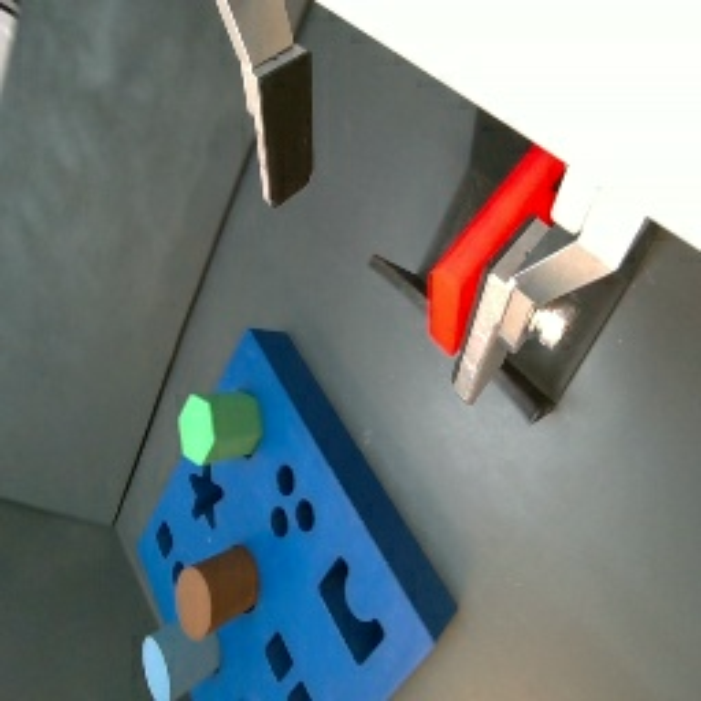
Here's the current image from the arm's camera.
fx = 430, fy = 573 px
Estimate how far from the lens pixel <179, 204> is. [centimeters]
approx. 43 centimeters
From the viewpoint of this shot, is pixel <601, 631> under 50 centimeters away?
yes
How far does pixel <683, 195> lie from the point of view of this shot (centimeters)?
approx. 6 centimeters
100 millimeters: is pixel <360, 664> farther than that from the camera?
yes
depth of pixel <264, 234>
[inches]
approx. 17 inches
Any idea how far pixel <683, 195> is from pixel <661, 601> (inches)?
approx. 10 inches
